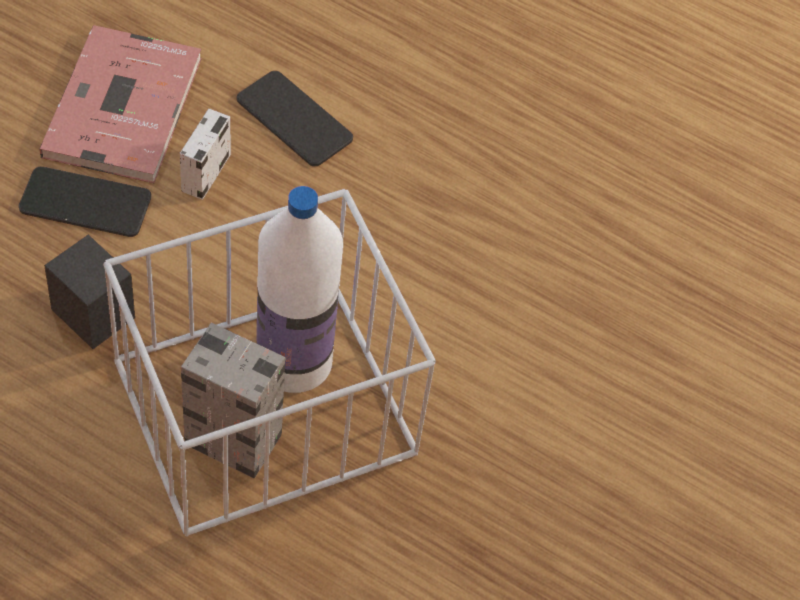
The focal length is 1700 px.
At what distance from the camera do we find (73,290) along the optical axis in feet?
6.17

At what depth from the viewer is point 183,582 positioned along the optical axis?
1800mm

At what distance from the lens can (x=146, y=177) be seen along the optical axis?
208.4 cm

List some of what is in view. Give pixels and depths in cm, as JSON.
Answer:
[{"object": "bottle", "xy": [299, 289], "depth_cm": 176.4}]

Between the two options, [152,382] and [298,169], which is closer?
[152,382]

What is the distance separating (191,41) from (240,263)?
1.174 feet

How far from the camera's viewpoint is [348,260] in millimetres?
2047

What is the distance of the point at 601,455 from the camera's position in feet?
6.32

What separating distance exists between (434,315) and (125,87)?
0.50m

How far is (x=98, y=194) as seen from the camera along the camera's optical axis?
2.06 m

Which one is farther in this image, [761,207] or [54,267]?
[761,207]

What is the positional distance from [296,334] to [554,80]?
602mm

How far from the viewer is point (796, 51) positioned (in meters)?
2.30

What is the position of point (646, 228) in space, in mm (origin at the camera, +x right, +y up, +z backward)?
(306, 89, -2110)

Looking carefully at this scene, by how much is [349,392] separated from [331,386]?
0.770ft

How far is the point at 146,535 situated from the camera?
5.994ft

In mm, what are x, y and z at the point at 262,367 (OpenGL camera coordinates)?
(-142, -70, -1759)

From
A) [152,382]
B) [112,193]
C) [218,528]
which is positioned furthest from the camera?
[112,193]
